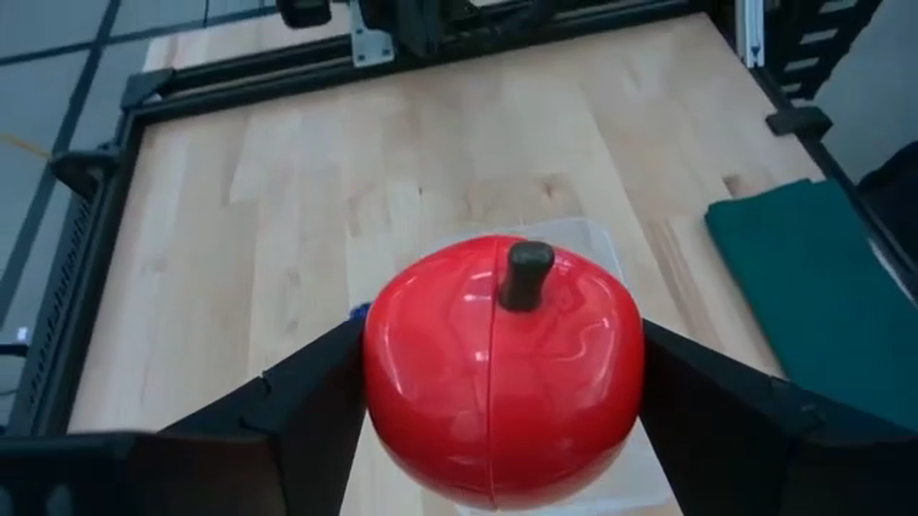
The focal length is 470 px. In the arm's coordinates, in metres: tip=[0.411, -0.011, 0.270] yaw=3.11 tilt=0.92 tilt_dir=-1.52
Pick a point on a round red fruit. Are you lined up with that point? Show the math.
Round red fruit: at (502, 364)
Spot straight below the gripper: (505, 343)
Error right in the picture ≈ -0.001 m
Error up in the picture ≈ -0.015 m
Picture right, in the arm's axes = (cos(yaw), sin(yaw)) = (cos(3.11), sin(3.11)) = (-1.000, 0.032)
Picture up, in the arm's axes = (-sin(yaw), cos(yaw)) = (-0.032, -1.000)
Move = error right × picture right + error up × picture up = -0.001 × (-1.000, 0.032) + (-0.015) × (-0.032, -1.000) = (0.001, 0.015) m
Goal = tip + move = (0.411, -0.011) + (0.001, 0.015) = (0.412, 0.004) m
Length of the move = √(0.001² + 0.015²) = 0.015 m
Lined up (within 0.02 m)? 0.015 < 0.02, so yes
